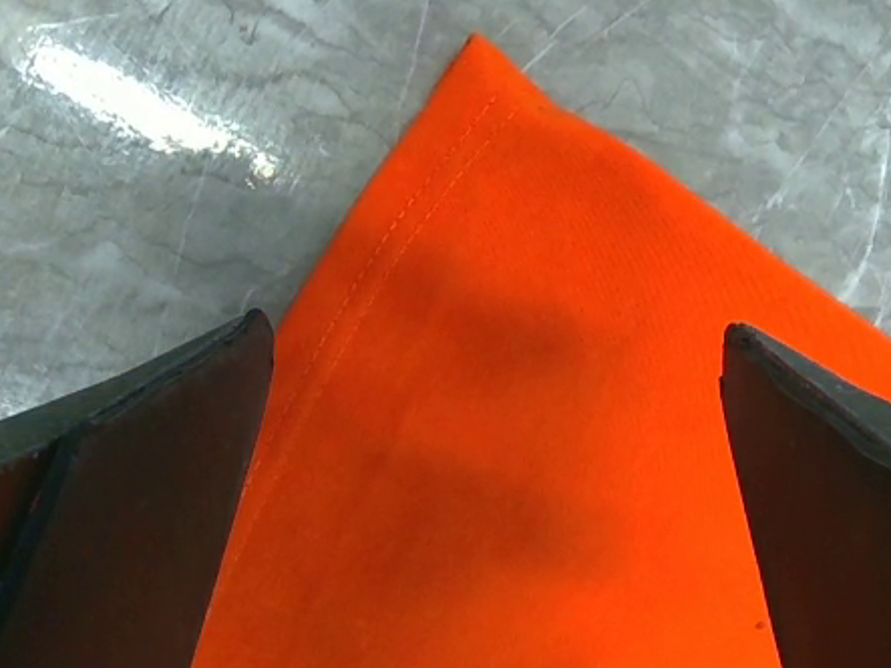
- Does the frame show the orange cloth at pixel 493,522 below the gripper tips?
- Yes.
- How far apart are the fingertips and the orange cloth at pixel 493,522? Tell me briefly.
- Close to 96 millimetres.
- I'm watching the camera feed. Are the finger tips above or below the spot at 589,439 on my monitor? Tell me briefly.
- The finger tips appear above the spot at 589,439 in the photo.
